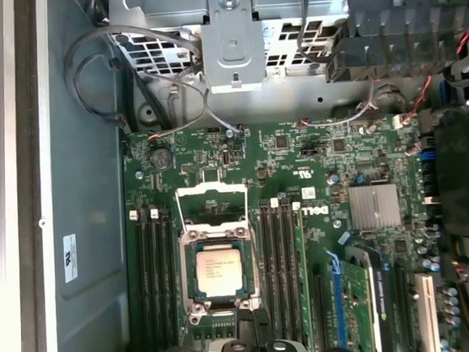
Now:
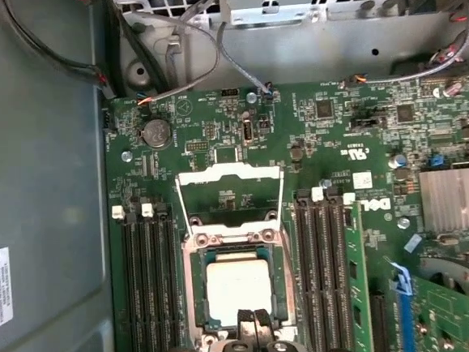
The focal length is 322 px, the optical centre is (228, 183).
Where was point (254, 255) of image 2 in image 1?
[230, 246]
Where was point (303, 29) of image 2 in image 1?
[268, 83]
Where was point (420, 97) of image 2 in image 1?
[350, 134]
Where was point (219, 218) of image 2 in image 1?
[205, 220]
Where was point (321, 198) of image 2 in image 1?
[276, 205]
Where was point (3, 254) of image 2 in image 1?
[73, 237]
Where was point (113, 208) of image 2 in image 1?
[130, 212]
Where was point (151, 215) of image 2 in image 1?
[157, 217]
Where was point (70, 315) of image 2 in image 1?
[103, 284]
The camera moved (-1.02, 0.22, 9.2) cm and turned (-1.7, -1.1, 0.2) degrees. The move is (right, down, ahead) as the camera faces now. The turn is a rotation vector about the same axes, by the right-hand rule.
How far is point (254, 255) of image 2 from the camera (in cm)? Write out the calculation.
In image 1: (230, 246)
Lens distortion: small
Corrected for the turn = (230, 246) rotated by (1.7, 1.1, -0.2) degrees = (236, 236)
Parallax in y = 236 - 255 = -19 px
Pixels from centre = 236 - 183 = 53 px
Depth = (focal length * move down - pixels from centre * move ahead) / parallax = (322 * 0.22 - 53 * 9.2) / (-19) = (70.84 - 487.6) / (-19) = -416.76 / (-19) = 21.9 cm
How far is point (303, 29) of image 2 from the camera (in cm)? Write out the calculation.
In image 1: (268, 83)
Lens distortion: small
Corrected for the turn = (268, 83) rotated by (1.7, 1.1, -0.2) degrees = (274, 72)
Parallax in y = 72 - 29 = 43 px
Pixels from centre = 72 - 183 = -111 px
Depth = (focal length * move down - pixels from centre * move ahead) / parallax = (322 * 0.22 - (-111) * 9.2) / 43 = (70.84 - (-1021.2)) / 43 = 1092.04 / 43 = 25.4 cm
